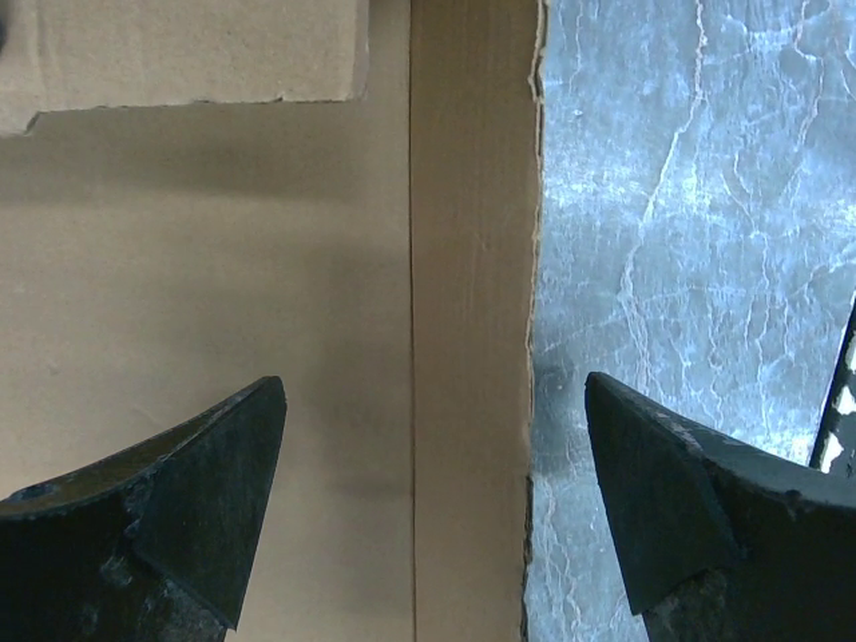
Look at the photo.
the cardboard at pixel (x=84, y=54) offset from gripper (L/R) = 5.3 cm left
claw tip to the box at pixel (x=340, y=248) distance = 4.7 cm
